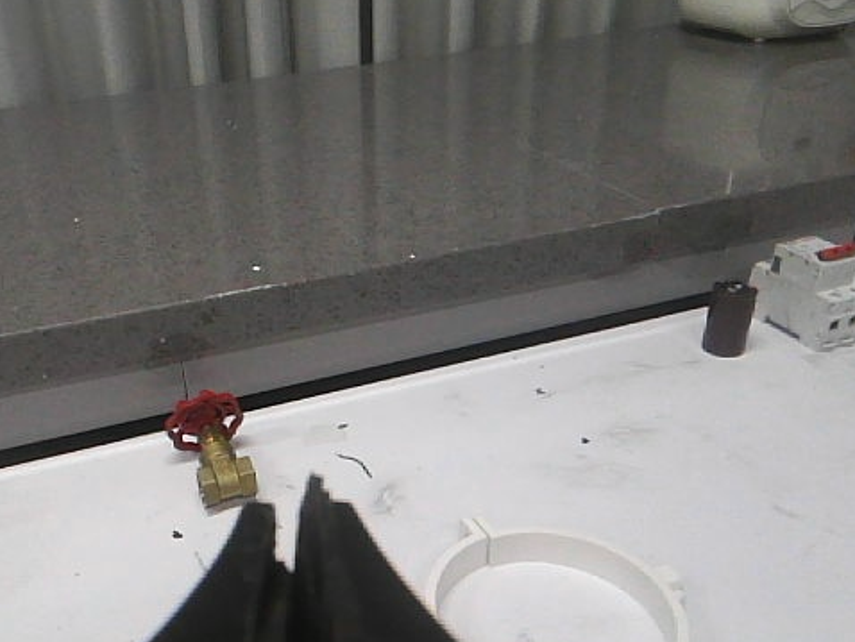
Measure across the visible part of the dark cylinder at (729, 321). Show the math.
Real size ≈ 5.7 cm
Opposite edges: (723, 357), (736, 281)
Apparent size = √((736 - 723)² + (357 - 281)²) = 77 px
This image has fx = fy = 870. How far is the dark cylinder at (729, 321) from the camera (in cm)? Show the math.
Distance = focal length · real size / apparent size = 870 · 5.7 / 77 = 64.4 cm
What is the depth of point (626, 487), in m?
0.537
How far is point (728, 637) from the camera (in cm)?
43.3
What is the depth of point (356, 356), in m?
0.656
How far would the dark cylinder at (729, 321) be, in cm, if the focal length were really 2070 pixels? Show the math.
Distance = focal length · real size / apparent size = 2070 · 5.7 / 77 = 153.2 cm
